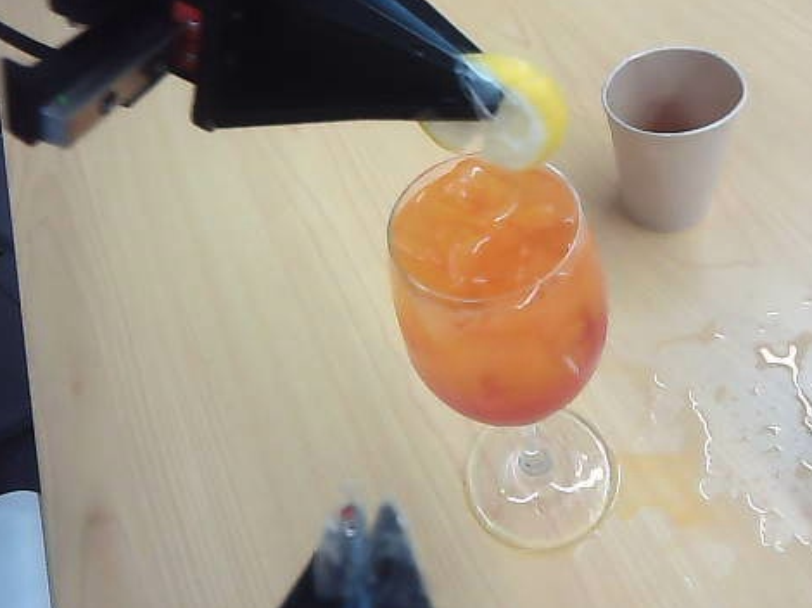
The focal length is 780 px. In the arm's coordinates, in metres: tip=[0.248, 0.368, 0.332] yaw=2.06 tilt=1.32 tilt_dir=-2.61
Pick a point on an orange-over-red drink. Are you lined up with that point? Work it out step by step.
Orange-over-red drink: at (491, 254)
Going straight down, the gripper lands: below the picture
Gap right in the picture ≈ 0.007 m
Gap up in the picture ≈ 0.126 m
Picture right, in the arm's axes = (cos(yaw), sin(yaw)) = (cos(2.06), sin(2.06)) = (-0.470, 0.883)
Picture up, in the arm's axes = (-sin(yaw), cos(yaw)) = (-0.883, -0.470)
Move = gap right × picture right + gap up × picture up = 0.007 × (-0.470, 0.883) + 0.126 × (-0.883, -0.470) = (-0.115, -0.053) m
Target = tip + move = (0.248, 0.368) + (-0.115, -0.053) = (0.133, 0.315) m
Distance to move = √((-0.115)² + (-0.053)²) = 0.127 m
Lined up (within 0.02 m)? 0.127 ≥ 0.02, so no
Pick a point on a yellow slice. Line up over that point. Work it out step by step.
Yellow slice: at (515, 113)
Going straight down, the gripper lands: below the picture
Gap right in the picture ≈ 0.018 m
Gap up in the picture ≈ 0.140 m
Picture right, in the arm's axes = (cos(yaw), sin(yaw)) = (cos(2.06), sin(2.06)) = (-0.470, 0.883)
Picture up, in the arm's axes = (-sin(yaw), cos(yaw)) = (-0.883, -0.470)
Move = gap right × picture right + gap up × picture up = 0.018 × (-0.470, 0.883) + 0.140 × (-0.883, -0.470) = (-0.132, -0.050) m
Target = tip + move = (0.248, 0.368) + (-0.132, -0.050) = (0.116, 0.318) m
Distance to move = √((-0.132)² + (-0.050)²) = 0.141 m
Lined up before moving (within 0.02 m)? 0.141 ≥ 0.02, so no
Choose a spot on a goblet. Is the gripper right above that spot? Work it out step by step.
Goblet: at (501, 337)
Going straight down, the gripper lands: below the picture
Gap right in the picture ≈ 0.008 m
Gap up in the picture ≈ 0.102 m
Picture right, in the arm's axes = (cos(yaw), sin(yaw)) = (cos(2.06), sin(2.06)) = (-0.470, 0.883)
Picture up, in the arm's axes = (-sin(yaw), cos(yaw)) = (-0.883, -0.470)
Move = gap right × picture right + gap up × picture up = 0.008 × (-0.470, 0.883) + 0.102 × (-0.883, -0.470) = (-0.094, -0.041) m
Target = tip + move = (0.248, 0.368) + (-0.094, -0.041) = (0.154, 0.327) m
Distance to move = √((-0.094)² + (-0.041)²) = 0.103 m
Lined up (within 0.02 m)? 0.103 ≥ 0.02, so no
